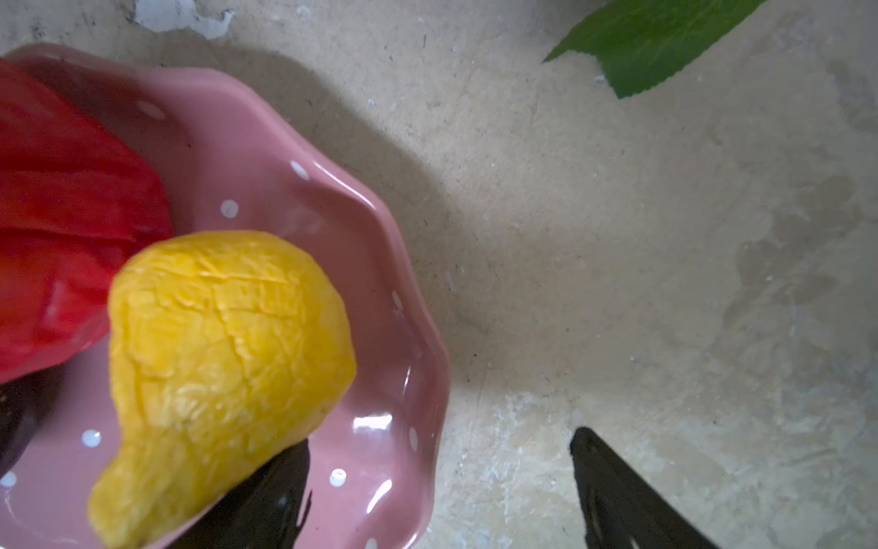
If the gripper's lateral error is its position minus the yellow lemon's, with leftward positive in the camera view, is that error positive or negative? Negative
Counting pixel columns from the left edge, does the yellow lemon come after the middle column? No
